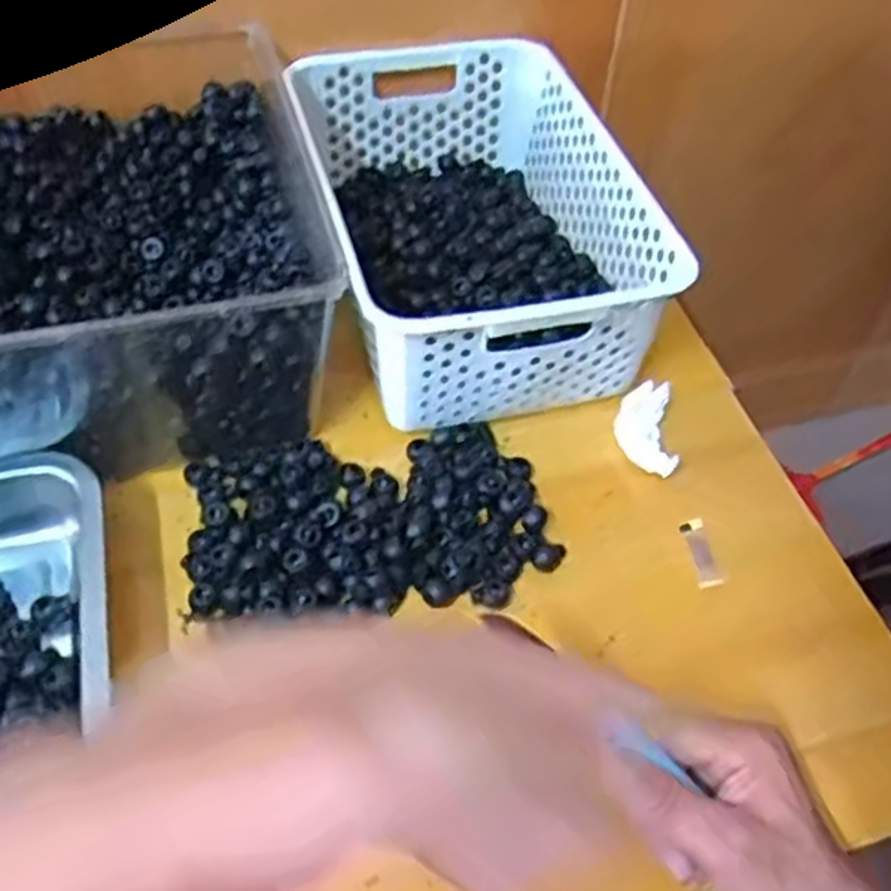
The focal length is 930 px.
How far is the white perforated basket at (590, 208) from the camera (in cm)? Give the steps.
Endpoints: (453, 41), (562, 406)
True span ≈ 26.8 cm
Span in the image = √((562 − 453)² + (406 − 41)²) = 381 px
Depth = focal length × true span / span in the image = 930 × 26.8 / 381 = 65.4 cm
